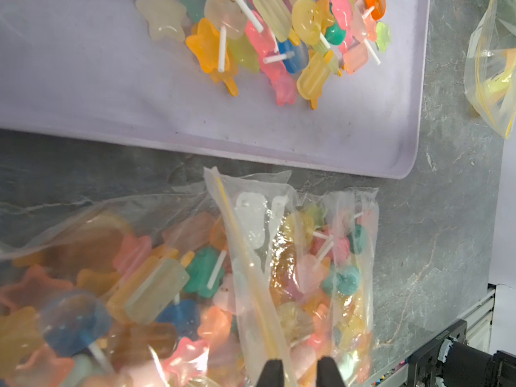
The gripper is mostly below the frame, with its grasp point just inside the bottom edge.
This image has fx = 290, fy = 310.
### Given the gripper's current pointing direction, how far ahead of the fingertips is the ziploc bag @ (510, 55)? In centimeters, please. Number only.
32

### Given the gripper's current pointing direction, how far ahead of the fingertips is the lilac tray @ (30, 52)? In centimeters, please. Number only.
5

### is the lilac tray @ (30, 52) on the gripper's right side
no

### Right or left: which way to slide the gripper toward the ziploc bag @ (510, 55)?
right

